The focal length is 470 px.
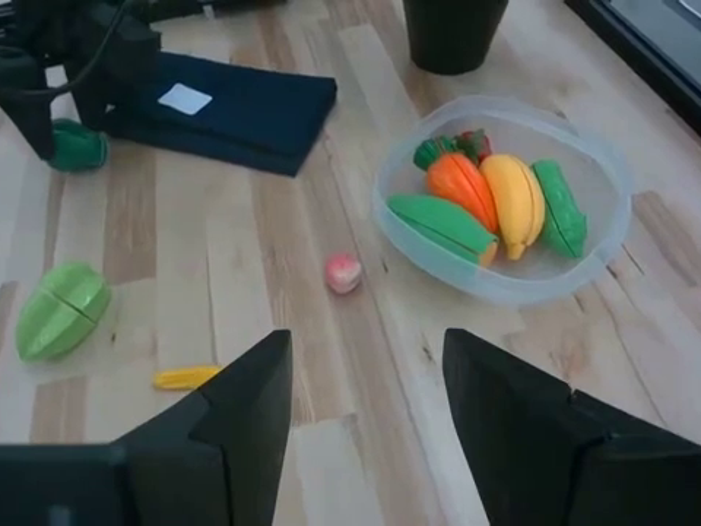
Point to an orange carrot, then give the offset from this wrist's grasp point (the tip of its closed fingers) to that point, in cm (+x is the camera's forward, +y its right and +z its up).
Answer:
(462, 187), offset (25.6, 7.9, 7.6)

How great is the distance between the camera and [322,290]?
1.207 ft

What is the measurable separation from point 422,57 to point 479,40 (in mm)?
59

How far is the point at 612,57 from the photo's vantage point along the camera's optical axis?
0.512m

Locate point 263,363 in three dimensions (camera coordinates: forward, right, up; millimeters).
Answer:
(85, -16, -18)

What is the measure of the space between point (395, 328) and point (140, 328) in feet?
0.631

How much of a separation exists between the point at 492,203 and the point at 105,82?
1.208 feet

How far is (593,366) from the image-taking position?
32.5 centimetres

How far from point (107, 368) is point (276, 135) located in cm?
25.3

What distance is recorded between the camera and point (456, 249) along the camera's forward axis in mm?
328

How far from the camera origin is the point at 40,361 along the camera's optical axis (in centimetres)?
34.1

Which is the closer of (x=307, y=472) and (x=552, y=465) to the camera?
(x=552, y=465)

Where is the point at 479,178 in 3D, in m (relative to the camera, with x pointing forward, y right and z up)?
(0.368, 0.098, 0.064)

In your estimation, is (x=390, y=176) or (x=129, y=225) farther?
(x=129, y=225)

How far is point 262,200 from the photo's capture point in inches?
16.61

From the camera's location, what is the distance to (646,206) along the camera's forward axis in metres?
0.400

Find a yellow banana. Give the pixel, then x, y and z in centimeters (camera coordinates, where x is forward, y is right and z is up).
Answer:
[516,197], at (35.6, 12.1, 4.8)

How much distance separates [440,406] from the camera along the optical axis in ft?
1.028

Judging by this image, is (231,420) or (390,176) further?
(390,176)
